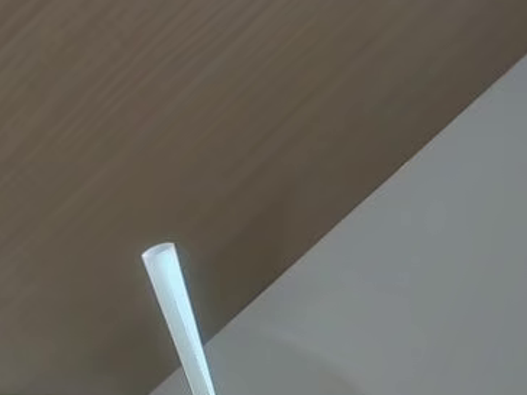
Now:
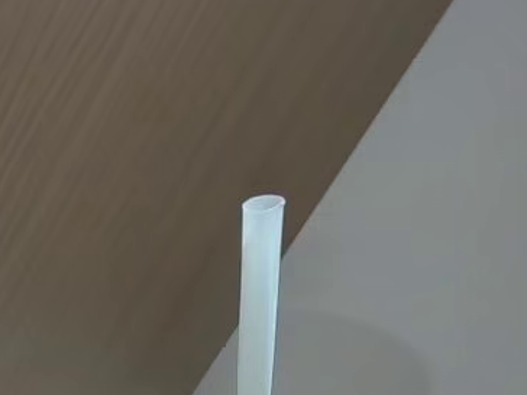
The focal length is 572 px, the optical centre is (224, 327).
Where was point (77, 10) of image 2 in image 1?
[165, 25]
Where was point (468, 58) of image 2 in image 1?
[459, 139]
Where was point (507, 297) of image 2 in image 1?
[464, 354]
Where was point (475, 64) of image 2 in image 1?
[464, 145]
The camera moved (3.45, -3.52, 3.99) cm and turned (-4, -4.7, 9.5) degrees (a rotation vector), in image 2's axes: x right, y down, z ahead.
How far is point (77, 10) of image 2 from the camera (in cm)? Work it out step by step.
Match in image 1: (165, 25)
Lens distortion: small
With the camera's turn undone = (165, 25) rotated by (4, 4.7, -9.5) degrees = (157, -14)
Disparity in x = 157 - 77 = 80 px
Pixels from centre = 157 - 224 = -67 px
Depth = (focal length * move right - pixels from centre * move ahead) / disparity = (572 * 3.45 - (-67) * 3.99) / 80 = (1973.4 - (-267.33)) / 80 = 2240.73 / 80 = 28.0 cm
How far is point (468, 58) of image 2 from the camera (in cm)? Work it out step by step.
Match in image 1: (459, 139)
Lens distortion: small
With the camera's turn undone = (459, 139) rotated by (4, 4.7, -9.5) degrees = (483, 43)
Disparity in x = 483 - 468 = 15 px
Pixels from centre = 483 - 224 = 259 px
Depth = (focal length * move right - pixels from centre * move ahead) / disparity = (572 * 3.45 - 259 * 3.99) / 15 = (1973.4 - 1033.41) / 15 = 939.99 / 15 = 62.7 cm
